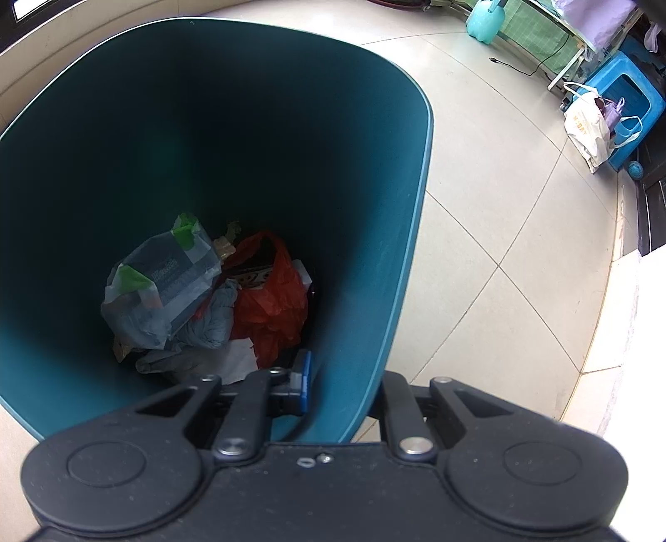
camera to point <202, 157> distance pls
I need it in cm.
20.5 cm
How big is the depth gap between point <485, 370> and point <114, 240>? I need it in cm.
19.5 cm
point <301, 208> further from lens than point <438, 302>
no
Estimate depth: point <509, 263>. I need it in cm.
45.0 cm
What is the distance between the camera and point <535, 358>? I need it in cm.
40.4 cm
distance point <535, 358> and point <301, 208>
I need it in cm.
42.2 cm
